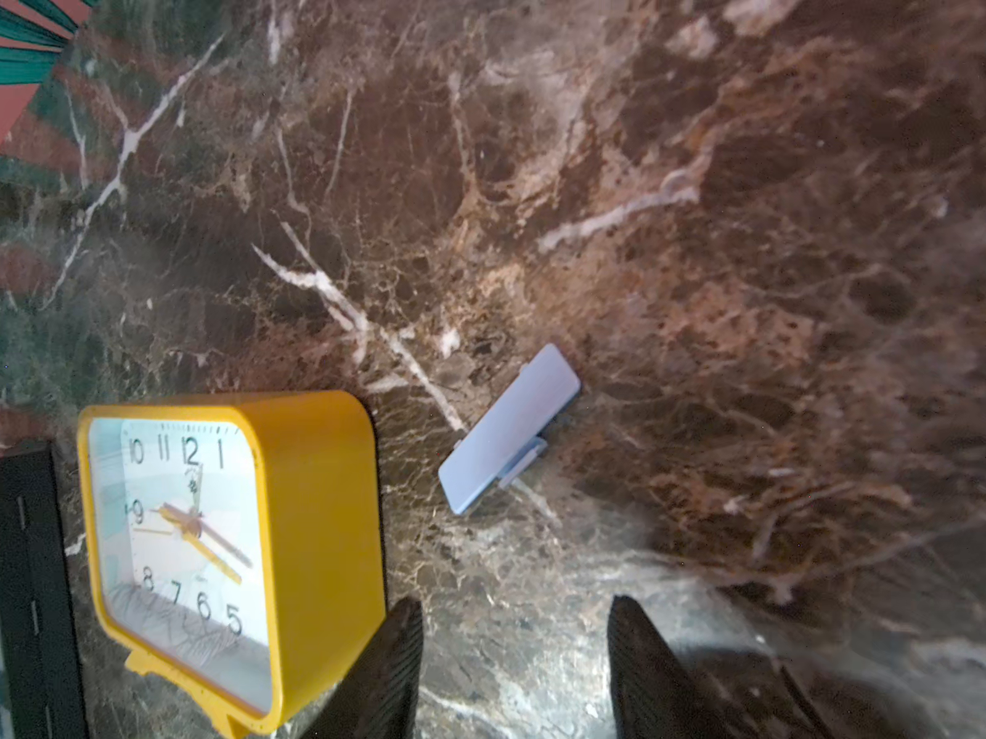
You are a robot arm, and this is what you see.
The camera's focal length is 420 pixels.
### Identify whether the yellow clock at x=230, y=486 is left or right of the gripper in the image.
Left

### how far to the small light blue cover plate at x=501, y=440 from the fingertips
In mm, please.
About 45 mm

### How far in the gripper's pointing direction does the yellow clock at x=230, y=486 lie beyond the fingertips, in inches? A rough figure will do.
About 2 in

